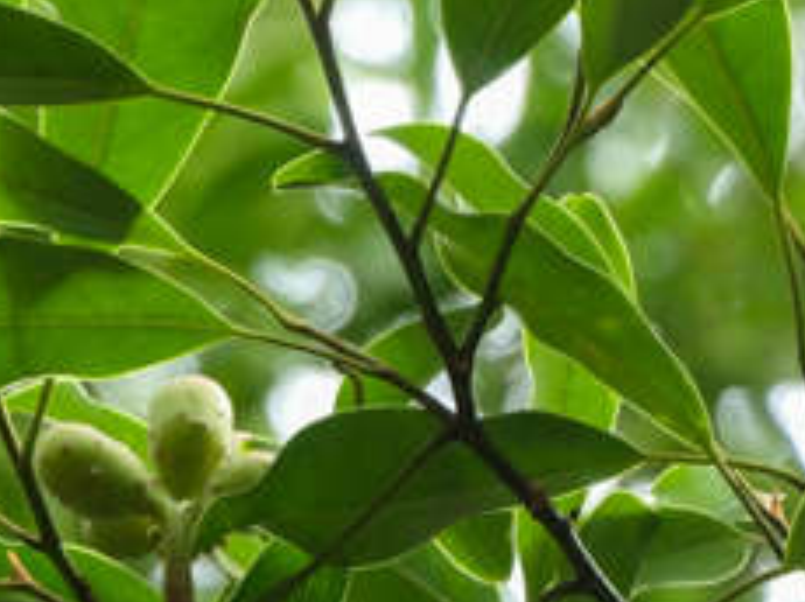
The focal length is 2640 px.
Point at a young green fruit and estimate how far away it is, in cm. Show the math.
Location: (190, 432)
Opposite edges: (180, 498), (197, 376)
Apparent size = √((197 − 180)² + (498 − 376)²) = 123 px
Real size ≈ 2.2 cm
Depth = focal length × real size ÷ apparent size = 2640 × 2.2 ÷ 123 = 47.2 cm
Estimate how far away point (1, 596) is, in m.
0.494
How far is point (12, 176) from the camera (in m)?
0.432
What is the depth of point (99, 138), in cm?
46.5
